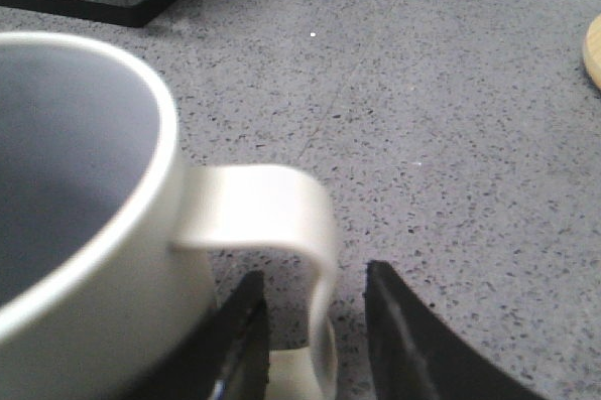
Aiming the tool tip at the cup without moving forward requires 2.8 centimeters left and 4.2 centimeters up.
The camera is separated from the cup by 5.9 centimeters.
